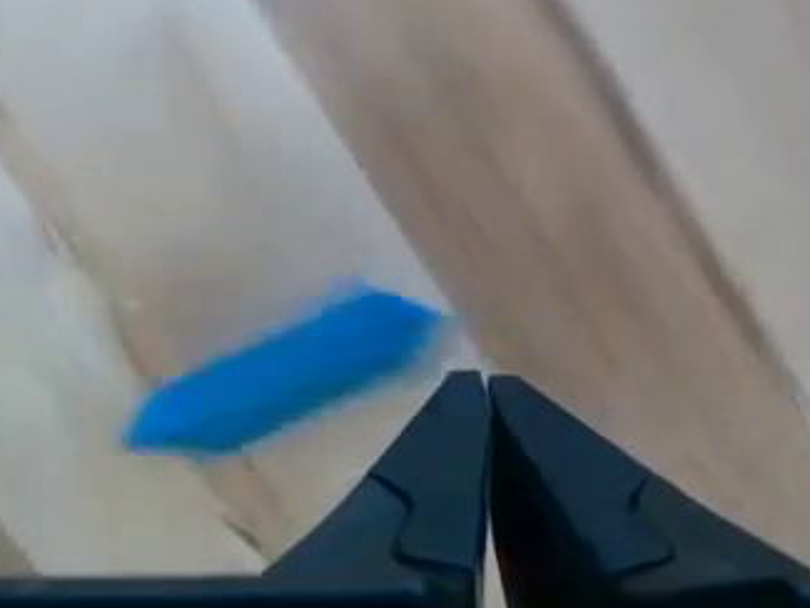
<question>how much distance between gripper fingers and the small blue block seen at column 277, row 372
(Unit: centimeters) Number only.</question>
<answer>4.6</answer>
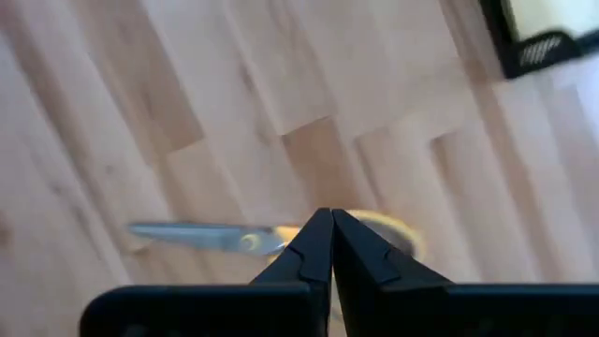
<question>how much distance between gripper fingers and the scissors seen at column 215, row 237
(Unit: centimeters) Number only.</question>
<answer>11.9</answer>
